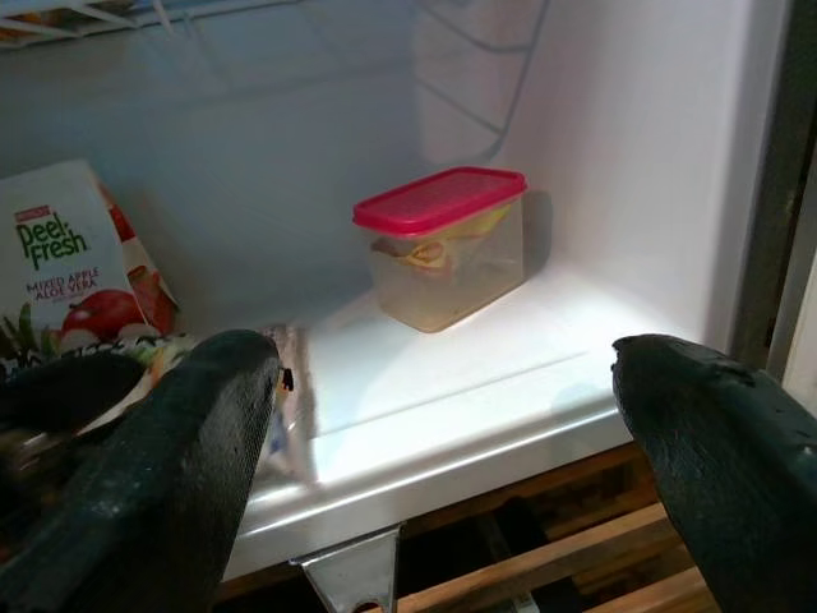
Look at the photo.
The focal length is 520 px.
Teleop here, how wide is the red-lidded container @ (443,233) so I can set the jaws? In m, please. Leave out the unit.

0.099

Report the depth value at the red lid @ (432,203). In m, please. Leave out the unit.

0.302

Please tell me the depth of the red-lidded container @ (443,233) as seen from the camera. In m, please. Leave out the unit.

0.298

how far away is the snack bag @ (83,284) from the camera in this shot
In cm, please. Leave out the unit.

28.6

